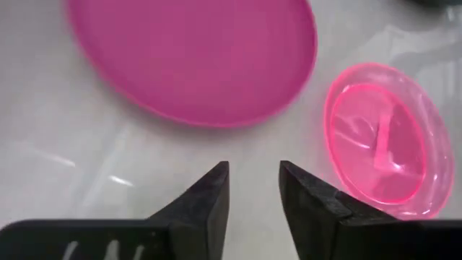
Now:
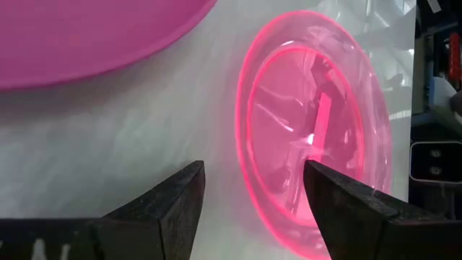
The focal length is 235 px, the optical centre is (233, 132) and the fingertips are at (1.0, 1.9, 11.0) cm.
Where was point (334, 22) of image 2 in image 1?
[387, 67]
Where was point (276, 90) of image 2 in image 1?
[349, 116]
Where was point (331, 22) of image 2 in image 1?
[385, 67]
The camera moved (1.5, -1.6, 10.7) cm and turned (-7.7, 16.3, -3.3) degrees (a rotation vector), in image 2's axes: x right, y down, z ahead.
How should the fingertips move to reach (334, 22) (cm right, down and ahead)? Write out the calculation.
In image 1: (387, 67)
Lens distortion: small
Corrected for the turn = (387, 67) rotated by (7.7, -16.3, 3.3) degrees = (313, 49)
Shift in y = 49 - 22 = 27 px
Pixels from centre = 49 - 132 = -83 px
Depth = (focal length * move down - pixels from centre * move ahead) / shift = (235 * (-1.6) - (-83) * 10.7) / 27 = (-376 - (-888.1)) / 27 = 512.1 / 27 = 19.0 cm
Right of the camera: about 8.3 cm
Down from the camera: about -9.0 cm
Offset = (right, down, depth) - fingertips = (8.3, -9.0, 19.0) - (1.0, 1.9, 11.0) = (7.3, -10.9, 8.0) cm
Is that point where the fingertips would close? no
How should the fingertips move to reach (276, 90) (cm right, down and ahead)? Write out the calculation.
In image 1: (349, 116)
Lens distortion: small
Corrected for the turn = (349, 116) rotated by (7.7, -16.3, 3.3) degrees = (277, 91)
Shift in x = 277 - 276 = 1 px, too small to triangulate
Depth: about 14.5 cm
Right of the camera = (x - centre x) * depth / focal length = (276 - 233) * 14.5 / 235 = 2.7 cm
Down from the camera = (y - centre y) * depth / focal length = (90 - 132) * 14.5 / 235 = -2.6 cm
Offset = (right, down, depth) - fingertips = (2.7, -2.6, 14.5) - (1.0, 1.9, 11.0) = (1.7, -4.5, 3.5) cm
Is that point where the fingertips would close? no
